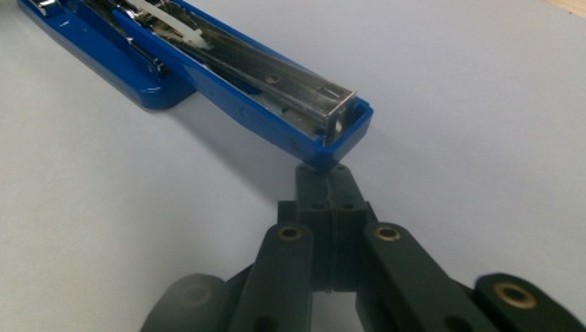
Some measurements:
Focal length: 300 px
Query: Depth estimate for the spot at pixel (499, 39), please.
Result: 180 mm
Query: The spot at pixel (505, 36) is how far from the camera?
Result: 181 mm
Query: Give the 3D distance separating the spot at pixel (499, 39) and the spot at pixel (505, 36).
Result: 6 mm
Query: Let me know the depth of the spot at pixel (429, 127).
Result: 141 mm
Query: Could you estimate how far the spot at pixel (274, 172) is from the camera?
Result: 124 mm
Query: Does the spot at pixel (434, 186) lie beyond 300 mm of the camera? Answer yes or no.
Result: No
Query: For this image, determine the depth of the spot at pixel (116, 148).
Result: 127 mm
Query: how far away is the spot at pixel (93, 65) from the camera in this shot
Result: 147 mm
